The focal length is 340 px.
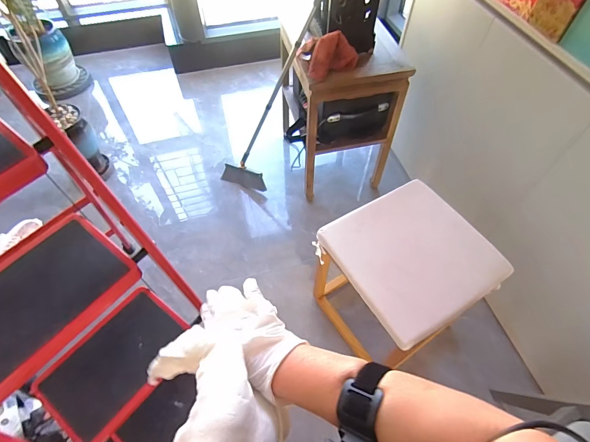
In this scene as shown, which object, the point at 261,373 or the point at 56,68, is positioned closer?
the point at 261,373

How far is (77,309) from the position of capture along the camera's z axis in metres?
0.59

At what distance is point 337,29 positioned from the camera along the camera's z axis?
1119 millimetres

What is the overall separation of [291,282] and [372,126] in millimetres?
710

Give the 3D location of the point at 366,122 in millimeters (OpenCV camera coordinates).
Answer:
(285, -394, 1368)

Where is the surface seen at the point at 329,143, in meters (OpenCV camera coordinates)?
(0.136, -0.310, 1.367)

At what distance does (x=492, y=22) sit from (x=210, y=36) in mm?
1645

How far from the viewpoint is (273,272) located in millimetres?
1407

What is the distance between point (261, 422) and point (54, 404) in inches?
25.69

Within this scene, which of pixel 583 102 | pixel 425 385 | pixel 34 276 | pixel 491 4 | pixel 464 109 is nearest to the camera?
pixel 425 385

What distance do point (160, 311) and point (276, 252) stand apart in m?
0.70

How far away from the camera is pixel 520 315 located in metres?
1.26

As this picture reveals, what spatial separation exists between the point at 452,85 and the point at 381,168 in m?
0.45

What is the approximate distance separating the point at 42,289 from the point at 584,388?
4.984ft

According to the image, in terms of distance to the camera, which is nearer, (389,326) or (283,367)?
(283,367)

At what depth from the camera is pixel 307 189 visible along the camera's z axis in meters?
1.55

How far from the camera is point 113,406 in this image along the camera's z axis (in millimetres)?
717

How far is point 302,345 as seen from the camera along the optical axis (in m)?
0.36

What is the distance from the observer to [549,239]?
43.50 inches

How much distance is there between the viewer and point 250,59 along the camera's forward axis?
2.27 metres

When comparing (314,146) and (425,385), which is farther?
(314,146)

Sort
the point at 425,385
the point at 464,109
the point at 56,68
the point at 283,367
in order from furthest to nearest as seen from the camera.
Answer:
1. the point at 56,68
2. the point at 464,109
3. the point at 283,367
4. the point at 425,385

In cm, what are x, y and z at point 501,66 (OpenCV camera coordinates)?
(63.8, -47.6, 106.1)
